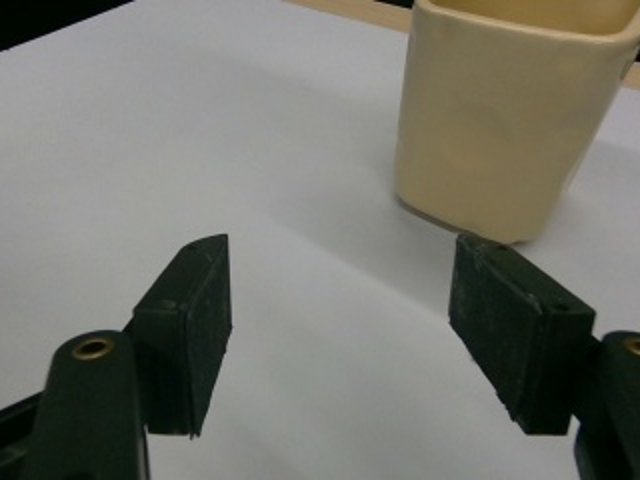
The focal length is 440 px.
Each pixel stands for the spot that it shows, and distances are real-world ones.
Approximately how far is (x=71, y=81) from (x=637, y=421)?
431 millimetres

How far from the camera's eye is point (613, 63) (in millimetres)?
148

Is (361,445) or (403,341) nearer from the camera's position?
(361,445)

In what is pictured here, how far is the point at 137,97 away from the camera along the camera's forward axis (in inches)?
13.57

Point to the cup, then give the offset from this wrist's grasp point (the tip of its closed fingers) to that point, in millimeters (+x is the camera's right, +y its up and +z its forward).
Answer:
[505, 111], offset (67, 57, 59)

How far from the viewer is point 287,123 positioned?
12.26 inches

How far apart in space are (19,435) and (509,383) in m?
0.080

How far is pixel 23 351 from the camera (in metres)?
0.195

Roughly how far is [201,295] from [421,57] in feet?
0.486

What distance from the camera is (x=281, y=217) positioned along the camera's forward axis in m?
0.248

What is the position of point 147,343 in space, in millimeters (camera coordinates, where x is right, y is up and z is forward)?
(-28, -17, 69)

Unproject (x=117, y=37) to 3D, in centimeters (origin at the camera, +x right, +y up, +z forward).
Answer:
(-20.2, 20.2, 42.2)

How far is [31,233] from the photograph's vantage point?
9.67 inches

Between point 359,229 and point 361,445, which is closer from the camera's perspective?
point 361,445

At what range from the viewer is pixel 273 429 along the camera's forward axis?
0.557 feet

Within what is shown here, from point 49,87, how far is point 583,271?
1.359 feet

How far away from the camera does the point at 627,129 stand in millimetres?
291

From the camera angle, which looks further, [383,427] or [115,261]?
[115,261]
